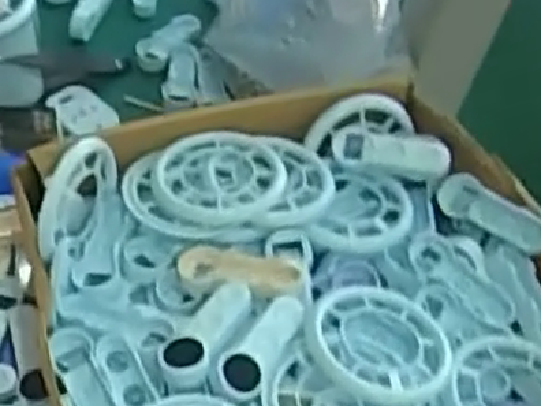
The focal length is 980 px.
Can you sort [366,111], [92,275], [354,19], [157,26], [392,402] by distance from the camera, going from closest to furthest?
1. [392,402]
2. [92,275]
3. [366,111]
4. [354,19]
5. [157,26]

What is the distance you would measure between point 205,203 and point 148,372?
78 mm

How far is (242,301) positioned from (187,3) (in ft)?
0.92

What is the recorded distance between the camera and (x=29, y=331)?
0.44 metres

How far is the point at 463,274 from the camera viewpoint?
1.369 ft

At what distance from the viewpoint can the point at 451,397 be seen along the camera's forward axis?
14.64 inches

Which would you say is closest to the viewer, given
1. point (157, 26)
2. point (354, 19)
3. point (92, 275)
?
point (92, 275)

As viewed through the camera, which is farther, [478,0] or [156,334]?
[478,0]

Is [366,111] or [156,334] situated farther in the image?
[366,111]

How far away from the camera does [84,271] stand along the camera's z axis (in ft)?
1.31

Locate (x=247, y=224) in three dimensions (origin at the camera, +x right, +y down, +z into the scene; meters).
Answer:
(-0.009, 0.009, 0.409)

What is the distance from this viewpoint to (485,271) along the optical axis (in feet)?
1.37

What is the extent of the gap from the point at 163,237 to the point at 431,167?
0.394 feet

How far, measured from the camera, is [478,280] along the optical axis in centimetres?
41.6

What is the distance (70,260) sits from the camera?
1.293ft

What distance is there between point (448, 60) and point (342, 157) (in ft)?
0.40

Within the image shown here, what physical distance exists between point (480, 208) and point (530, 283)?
0.04 metres

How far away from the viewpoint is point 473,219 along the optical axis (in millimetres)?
430

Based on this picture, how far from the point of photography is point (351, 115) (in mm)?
449

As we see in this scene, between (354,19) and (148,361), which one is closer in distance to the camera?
(148,361)

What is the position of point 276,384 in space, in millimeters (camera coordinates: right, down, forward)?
(2, 68, 366)

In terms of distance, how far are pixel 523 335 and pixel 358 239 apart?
7.7cm

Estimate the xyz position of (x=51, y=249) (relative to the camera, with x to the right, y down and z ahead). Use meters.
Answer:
(-0.088, 0.019, 0.387)
